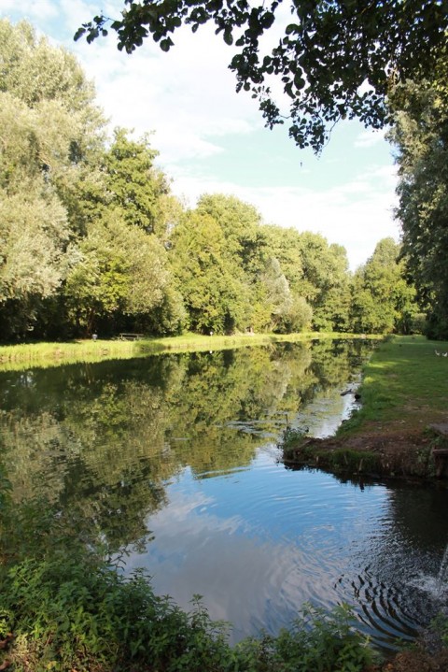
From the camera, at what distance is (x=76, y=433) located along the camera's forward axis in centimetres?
1753

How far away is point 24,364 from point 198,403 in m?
19.2

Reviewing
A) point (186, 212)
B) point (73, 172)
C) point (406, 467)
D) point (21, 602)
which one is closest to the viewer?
point (21, 602)

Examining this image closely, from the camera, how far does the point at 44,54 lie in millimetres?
43062

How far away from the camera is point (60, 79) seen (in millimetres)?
44562

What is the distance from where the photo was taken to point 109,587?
547cm

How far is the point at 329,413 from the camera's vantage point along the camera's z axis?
813 inches

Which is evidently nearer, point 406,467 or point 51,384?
point 406,467

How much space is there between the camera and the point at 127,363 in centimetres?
4034

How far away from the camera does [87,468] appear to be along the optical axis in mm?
13477

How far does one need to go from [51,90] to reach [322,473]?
1722 inches

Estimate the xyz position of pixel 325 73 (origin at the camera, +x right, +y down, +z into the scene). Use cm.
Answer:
(135, -350, 674)

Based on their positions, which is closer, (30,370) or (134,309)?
(30,370)

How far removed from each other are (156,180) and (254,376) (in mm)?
41682

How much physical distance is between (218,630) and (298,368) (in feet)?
108

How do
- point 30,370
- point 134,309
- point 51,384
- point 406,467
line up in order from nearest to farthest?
point 406,467, point 51,384, point 30,370, point 134,309

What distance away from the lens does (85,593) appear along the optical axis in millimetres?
5027

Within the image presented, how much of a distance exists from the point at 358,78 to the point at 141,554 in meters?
8.47

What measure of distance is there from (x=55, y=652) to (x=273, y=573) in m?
4.25

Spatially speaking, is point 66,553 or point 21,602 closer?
point 21,602

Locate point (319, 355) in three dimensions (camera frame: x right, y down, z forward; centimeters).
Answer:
(982, 201, 5191)

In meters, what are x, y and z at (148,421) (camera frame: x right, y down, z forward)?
(-2.89, 3.30, 19.42)

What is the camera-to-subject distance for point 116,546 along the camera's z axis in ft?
29.5
